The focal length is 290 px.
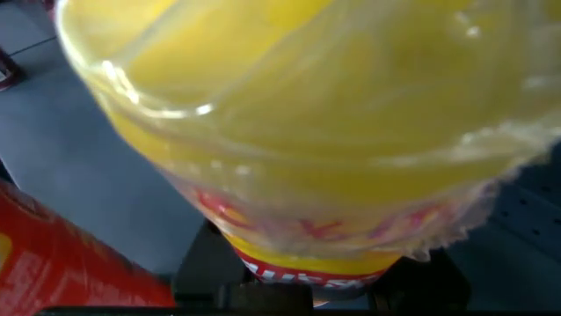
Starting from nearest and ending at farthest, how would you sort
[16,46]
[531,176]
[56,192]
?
[531,176], [56,192], [16,46]

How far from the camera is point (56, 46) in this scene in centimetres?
44.6

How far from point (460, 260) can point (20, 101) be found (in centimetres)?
51.8

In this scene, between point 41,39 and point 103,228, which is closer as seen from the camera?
point 103,228

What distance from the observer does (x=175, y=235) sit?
25.5cm

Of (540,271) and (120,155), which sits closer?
(540,271)

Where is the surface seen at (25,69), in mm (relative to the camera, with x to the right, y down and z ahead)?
(-359, -124, 407)

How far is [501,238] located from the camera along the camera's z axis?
0.246m

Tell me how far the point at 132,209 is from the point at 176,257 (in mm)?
68

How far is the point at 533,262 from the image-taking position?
0.235 m

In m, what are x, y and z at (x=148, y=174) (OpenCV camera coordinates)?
(-0.135, 0.018, 0.295)

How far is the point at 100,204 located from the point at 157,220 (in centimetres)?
6.1

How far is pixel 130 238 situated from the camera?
253 millimetres

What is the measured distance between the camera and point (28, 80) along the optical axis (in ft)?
1.289

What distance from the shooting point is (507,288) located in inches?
8.90

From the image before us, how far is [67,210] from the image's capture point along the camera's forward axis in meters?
0.269

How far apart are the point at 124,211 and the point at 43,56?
0.328m

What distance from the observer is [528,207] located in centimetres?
22.4

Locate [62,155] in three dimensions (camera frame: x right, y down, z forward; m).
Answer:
(-0.235, -0.003, 0.310)

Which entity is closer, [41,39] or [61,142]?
[61,142]

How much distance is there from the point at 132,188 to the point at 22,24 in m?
0.444

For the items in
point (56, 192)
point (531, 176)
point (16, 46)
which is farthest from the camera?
point (16, 46)

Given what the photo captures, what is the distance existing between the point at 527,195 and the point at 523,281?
2.70 inches
